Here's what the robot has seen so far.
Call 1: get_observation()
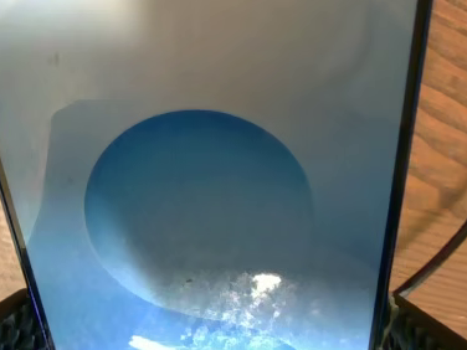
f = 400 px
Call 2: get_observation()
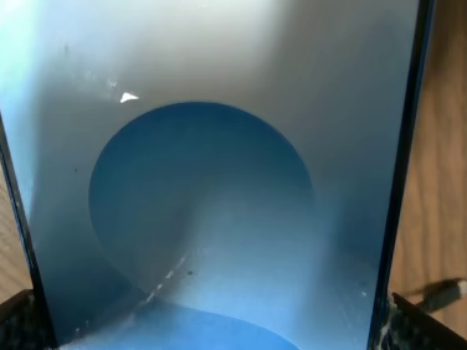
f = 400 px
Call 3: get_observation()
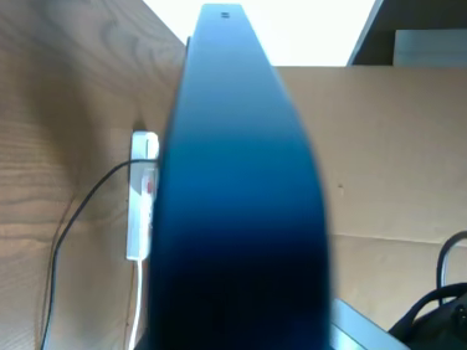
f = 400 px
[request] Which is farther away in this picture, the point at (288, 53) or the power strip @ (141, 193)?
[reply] the point at (288, 53)
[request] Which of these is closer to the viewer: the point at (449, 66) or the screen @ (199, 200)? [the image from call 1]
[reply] the screen @ (199, 200)
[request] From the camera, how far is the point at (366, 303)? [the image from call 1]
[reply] 8.7 cm
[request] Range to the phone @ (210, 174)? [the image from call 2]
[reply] 7.2 cm
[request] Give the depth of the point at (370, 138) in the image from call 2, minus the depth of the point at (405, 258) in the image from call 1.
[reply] -12.9 cm
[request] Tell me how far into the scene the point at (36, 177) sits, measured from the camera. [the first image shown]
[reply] 7.2 cm
